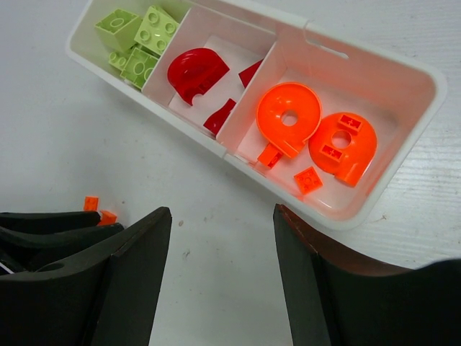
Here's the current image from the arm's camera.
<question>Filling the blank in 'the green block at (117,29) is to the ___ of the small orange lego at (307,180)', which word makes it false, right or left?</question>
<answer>right</answer>
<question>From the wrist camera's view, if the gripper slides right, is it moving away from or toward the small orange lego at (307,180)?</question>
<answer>toward</answer>
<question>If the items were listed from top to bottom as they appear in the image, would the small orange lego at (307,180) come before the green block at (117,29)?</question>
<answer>no</answer>
